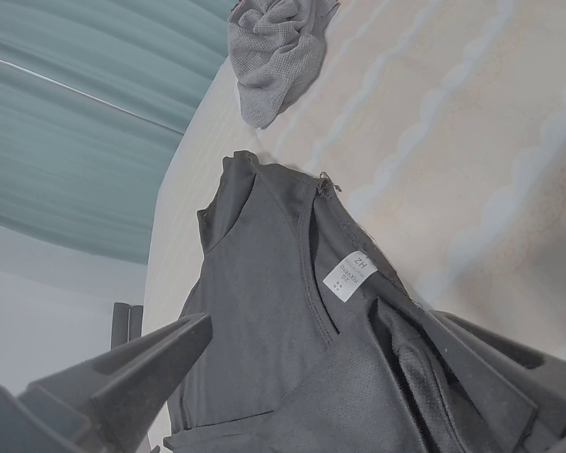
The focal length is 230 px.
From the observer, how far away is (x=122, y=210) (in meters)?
1.953

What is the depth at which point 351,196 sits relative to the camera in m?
0.171

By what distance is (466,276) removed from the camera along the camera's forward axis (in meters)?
0.098

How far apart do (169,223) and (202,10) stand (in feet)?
4.077

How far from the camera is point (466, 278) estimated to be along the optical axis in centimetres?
9.8

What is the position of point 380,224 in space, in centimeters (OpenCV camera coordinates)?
(6.5, 0.0, 14.7)

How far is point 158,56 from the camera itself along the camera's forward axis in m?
1.128

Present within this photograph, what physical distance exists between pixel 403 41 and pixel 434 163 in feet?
0.437

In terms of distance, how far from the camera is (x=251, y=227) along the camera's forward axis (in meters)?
0.274

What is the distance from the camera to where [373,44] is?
18.3cm

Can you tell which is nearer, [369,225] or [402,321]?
[402,321]

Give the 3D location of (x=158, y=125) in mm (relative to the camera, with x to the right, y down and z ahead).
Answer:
(-902, -684, 1470)

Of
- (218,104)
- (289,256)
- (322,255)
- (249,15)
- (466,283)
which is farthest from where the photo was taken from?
(218,104)

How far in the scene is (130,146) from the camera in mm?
1528

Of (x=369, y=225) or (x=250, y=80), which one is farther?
(x=250, y=80)

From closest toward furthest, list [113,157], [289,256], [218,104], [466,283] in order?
[466,283] → [289,256] → [218,104] → [113,157]

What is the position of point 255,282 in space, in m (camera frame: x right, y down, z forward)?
(-0.030, 0.059, 0.246)

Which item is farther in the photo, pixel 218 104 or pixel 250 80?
pixel 218 104

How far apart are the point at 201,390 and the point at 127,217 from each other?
2210 mm

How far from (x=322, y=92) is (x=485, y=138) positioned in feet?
0.608

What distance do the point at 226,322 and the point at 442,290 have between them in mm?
242

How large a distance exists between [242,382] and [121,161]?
194.3cm

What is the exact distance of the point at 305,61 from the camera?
0.235 meters
